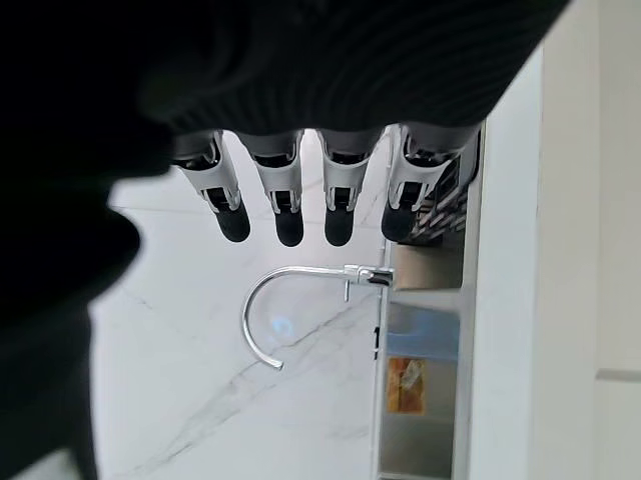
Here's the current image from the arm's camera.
From where the picture was taken, the point at (305, 454) is about 58.1 centimetres away.
Of the point at (377, 351) and the point at (604, 53), the one in front from the camera's view is the point at (604, 53).
The z-distance from the camera to the point at (616, 232) is 22.9 centimetres.
Given the point at (201, 391) and the point at (193, 151), the farther one from the lens is the point at (201, 391).
The range from the camera to the point at (232, 300) is 60.7 centimetres.
The point at (232, 300) and the point at (377, 351) are 28.5 centimetres apart.
